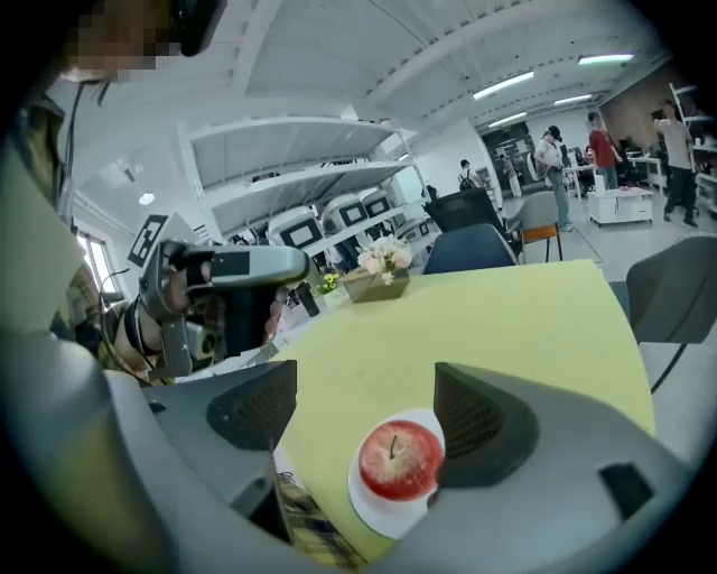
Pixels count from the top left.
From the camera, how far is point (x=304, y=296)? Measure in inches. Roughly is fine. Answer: It's 37 in away.
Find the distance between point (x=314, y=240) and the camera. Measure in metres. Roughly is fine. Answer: I'd say 1.01 m.
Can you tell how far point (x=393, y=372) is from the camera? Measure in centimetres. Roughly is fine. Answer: I'd estimate 28 cm.
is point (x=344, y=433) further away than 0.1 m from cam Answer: yes
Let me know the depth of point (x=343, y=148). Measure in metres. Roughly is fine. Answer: It's roughly 1.56 m from the lens.
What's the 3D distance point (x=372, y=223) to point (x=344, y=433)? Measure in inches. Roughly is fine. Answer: That's roughly 47 in.
